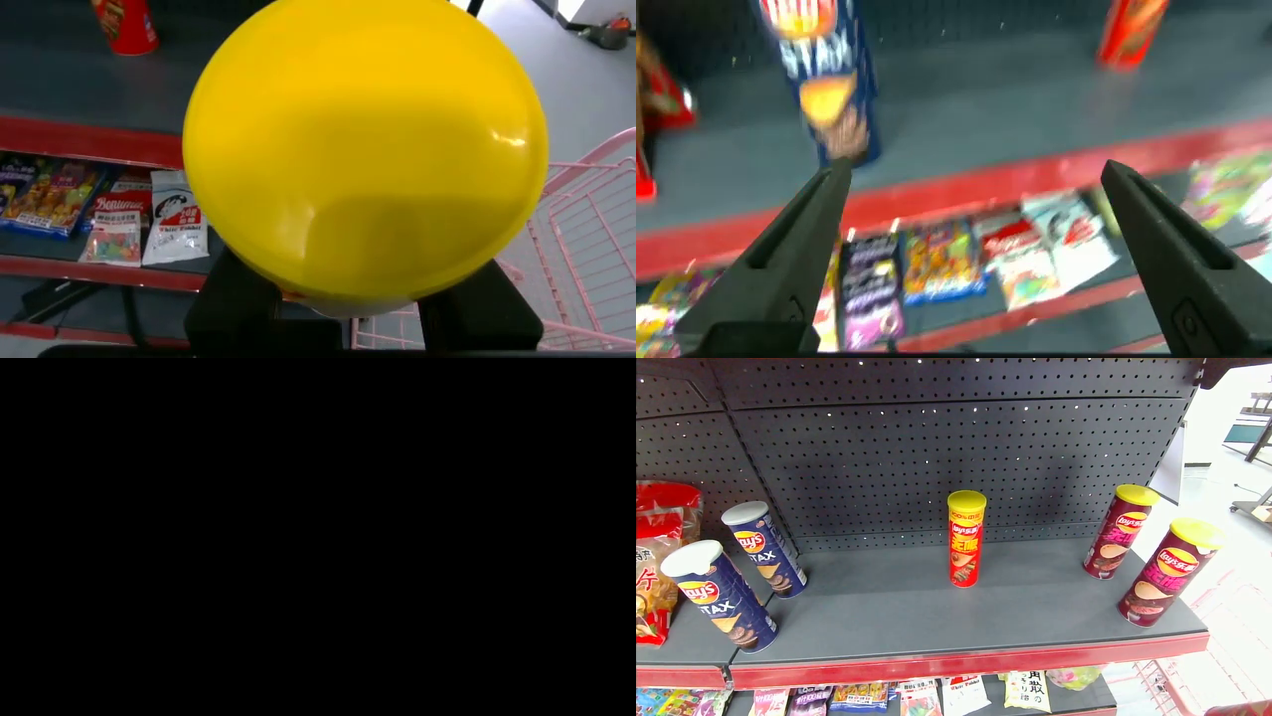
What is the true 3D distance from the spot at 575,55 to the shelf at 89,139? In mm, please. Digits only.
3267
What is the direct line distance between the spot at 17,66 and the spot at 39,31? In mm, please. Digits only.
103
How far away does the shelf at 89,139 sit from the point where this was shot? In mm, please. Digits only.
375
